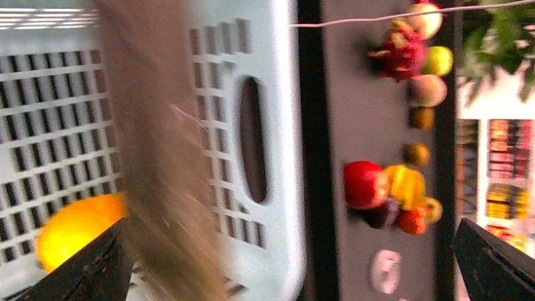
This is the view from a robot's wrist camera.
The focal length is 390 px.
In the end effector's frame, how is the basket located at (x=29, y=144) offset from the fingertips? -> left by 20.7 centimeters / down by 9.4 centimeters / forward by 22.3 centimeters
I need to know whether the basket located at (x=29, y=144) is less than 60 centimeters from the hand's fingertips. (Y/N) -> Y
